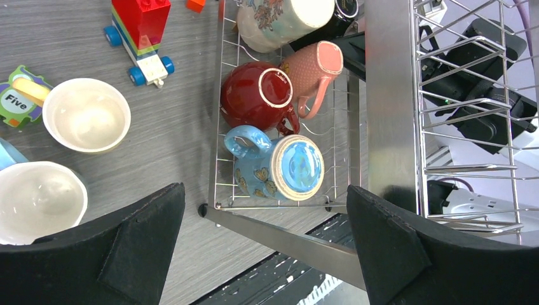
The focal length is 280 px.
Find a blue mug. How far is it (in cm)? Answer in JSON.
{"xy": [278, 165], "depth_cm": 33.1}
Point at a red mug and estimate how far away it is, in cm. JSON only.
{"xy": [257, 92], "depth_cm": 36.8}
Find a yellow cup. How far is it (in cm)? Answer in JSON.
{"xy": [86, 112], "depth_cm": 36.8}
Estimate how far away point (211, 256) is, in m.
0.447
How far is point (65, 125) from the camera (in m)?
0.331
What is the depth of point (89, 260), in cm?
7.0
